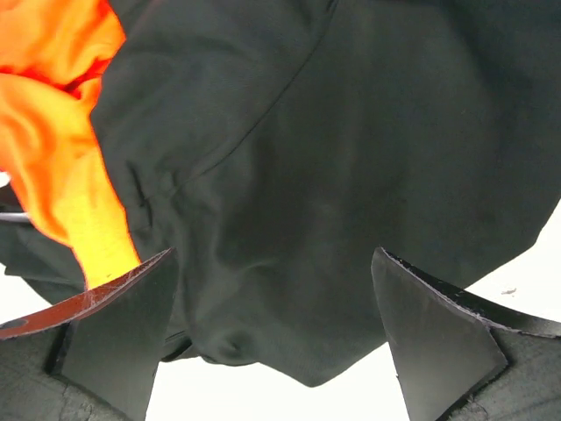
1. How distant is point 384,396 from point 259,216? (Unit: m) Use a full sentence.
distance from point 259,216 to point 384,396 is roughly 0.166 m
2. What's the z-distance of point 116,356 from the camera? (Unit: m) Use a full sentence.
Measured from the camera, point 116,356 is 0.092 m away.
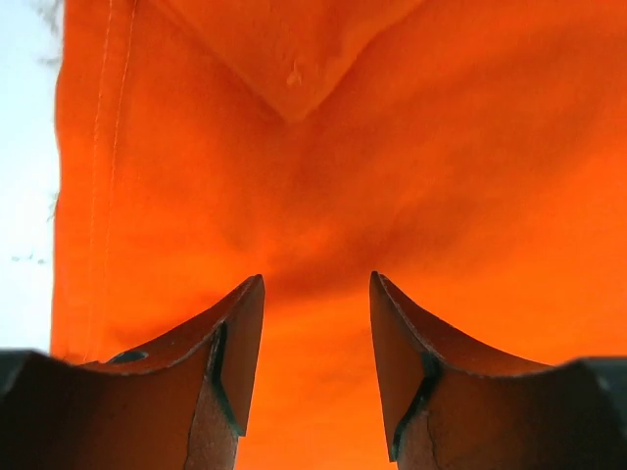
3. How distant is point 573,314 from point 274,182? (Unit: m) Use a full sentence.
distance from point 274,182 to point 573,314 is roughly 0.184 m
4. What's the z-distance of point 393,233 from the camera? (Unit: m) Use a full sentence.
Measured from the camera, point 393,233 is 0.169 m away.
